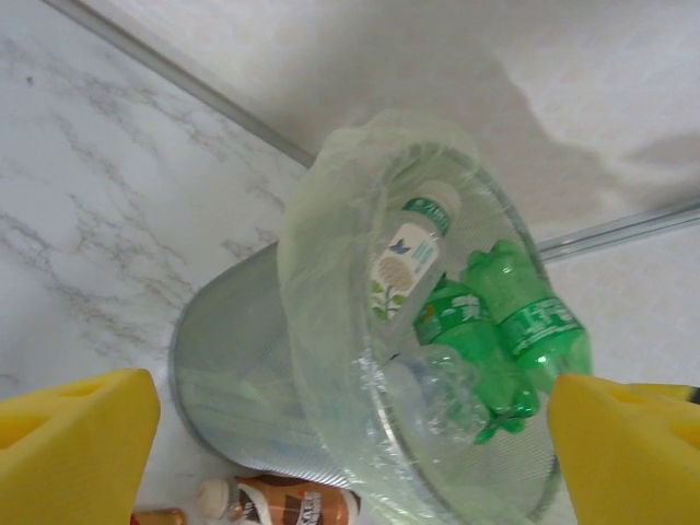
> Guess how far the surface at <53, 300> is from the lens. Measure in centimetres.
35.7 centimetres
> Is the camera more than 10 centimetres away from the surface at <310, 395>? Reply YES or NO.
YES
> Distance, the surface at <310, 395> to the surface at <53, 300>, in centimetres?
25.7 centimetres
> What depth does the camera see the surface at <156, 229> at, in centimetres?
43.8 centimetres
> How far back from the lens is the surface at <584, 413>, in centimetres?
8.1 centimetres
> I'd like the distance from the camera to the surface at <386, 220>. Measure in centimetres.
28.9 centimetres
